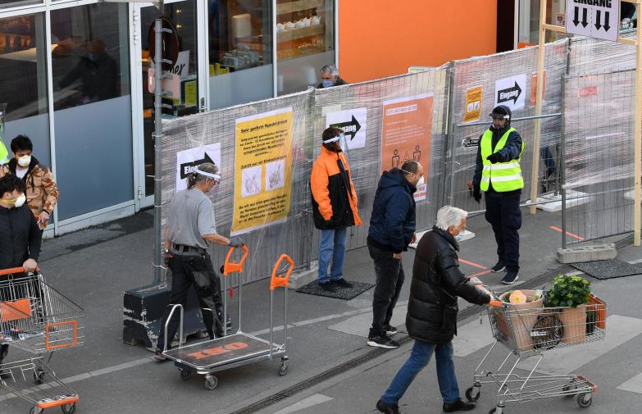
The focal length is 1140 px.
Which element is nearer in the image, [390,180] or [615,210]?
[390,180]

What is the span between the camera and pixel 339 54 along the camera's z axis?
18.1 meters

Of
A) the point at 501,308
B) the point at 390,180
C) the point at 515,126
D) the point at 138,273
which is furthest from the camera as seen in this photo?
the point at 515,126

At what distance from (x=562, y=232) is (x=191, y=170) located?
5120 mm

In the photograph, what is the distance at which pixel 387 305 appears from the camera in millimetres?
10784

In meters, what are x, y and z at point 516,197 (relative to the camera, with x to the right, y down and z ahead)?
(2.18, -0.10, 12.75)

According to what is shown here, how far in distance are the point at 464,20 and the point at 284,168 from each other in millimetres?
9214

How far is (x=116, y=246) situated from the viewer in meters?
13.9

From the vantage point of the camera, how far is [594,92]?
1395 centimetres

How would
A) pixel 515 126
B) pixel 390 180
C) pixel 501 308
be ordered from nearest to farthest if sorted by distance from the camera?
1. pixel 501 308
2. pixel 390 180
3. pixel 515 126

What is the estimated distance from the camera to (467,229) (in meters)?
14.8

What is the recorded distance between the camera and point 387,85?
13490mm

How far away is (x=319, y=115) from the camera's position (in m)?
12.7

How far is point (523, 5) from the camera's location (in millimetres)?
21451

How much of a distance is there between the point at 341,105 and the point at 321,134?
1.48 ft

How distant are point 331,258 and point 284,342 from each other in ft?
8.17

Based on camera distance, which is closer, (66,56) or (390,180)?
(390,180)

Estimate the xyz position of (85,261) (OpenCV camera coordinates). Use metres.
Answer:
(-2.77, 0.64, 13.34)

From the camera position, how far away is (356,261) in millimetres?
13497

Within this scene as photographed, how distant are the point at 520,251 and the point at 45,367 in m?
6.60

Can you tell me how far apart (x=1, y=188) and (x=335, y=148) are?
3802 mm

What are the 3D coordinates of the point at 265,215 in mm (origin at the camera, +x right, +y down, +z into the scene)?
(-601, 88, 12268)

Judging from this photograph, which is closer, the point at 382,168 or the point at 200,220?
the point at 200,220
